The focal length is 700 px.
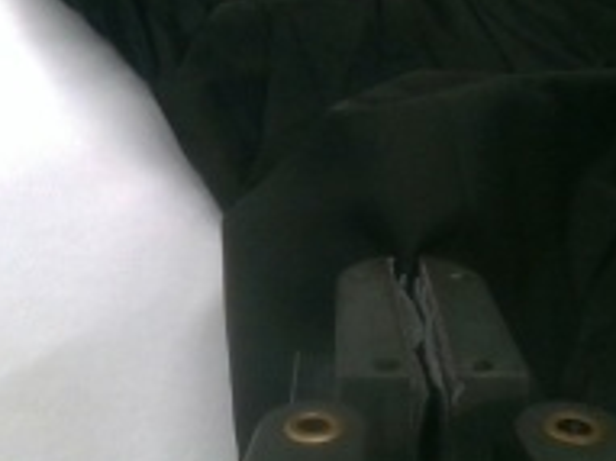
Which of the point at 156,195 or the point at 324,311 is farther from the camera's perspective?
the point at 156,195

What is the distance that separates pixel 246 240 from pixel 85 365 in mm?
46

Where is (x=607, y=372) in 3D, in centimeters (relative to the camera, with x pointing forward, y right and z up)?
(14.8, 6.5, -3.1)

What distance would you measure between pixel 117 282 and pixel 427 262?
0.083 m

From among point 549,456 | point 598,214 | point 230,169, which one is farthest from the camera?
point 230,169

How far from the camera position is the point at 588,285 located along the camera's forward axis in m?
0.148

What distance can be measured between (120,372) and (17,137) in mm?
73

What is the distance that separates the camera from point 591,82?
0.151 m

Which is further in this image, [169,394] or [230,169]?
[230,169]

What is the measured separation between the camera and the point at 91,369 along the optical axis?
150mm

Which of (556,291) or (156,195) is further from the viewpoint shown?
(156,195)

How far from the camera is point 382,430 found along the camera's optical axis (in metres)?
0.076

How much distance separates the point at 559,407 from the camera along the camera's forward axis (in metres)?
0.071

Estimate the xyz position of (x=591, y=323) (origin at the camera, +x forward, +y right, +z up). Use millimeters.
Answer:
(147, 61, -20)

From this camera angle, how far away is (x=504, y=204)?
13.9 centimetres

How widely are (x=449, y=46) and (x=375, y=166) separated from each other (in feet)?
0.343

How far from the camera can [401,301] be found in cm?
9.9

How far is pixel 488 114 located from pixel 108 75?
0.378 feet

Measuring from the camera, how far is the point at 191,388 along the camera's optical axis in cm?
15.1

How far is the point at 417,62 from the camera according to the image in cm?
21.6

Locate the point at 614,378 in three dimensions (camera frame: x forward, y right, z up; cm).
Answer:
(14.8, 6.7, -3.2)

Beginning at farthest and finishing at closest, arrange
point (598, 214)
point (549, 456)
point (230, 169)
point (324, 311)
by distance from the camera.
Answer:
point (230, 169)
point (598, 214)
point (324, 311)
point (549, 456)

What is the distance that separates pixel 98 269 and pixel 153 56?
61 millimetres
